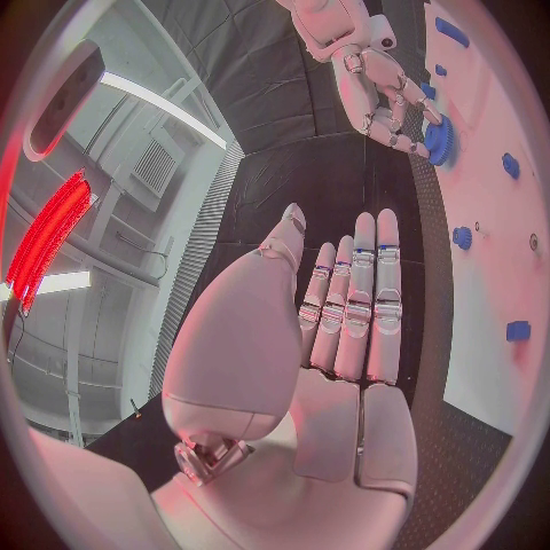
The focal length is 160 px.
Distance of point [289, 116] from camera < 40 cm? Return JSON. -> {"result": false}
Give me the depth of point [215, 190]. Give it in centimeters. Return JSON. -> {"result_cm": 144.5}
Please tell me the depth of point [351, 144] as seen from the camera. Give it in centimeters. Return JSON. -> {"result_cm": 82.6}
does point [224, 172] sit further than 300 cm away from the lens
Return JSON. -> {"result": false}
Between point [252, 207] and point [215, 190], what's the distance? Give it in centimeters. Return JSON. -> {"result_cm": 68.0}
Tell me which of point [162, 323] and point [252, 207] sits nearer to the lens. Return JSON. -> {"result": "point [252, 207]"}
what's the real distance point [162, 323] to point [224, 172]
Give it in centimeters. Return JSON. -> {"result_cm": 142.4}
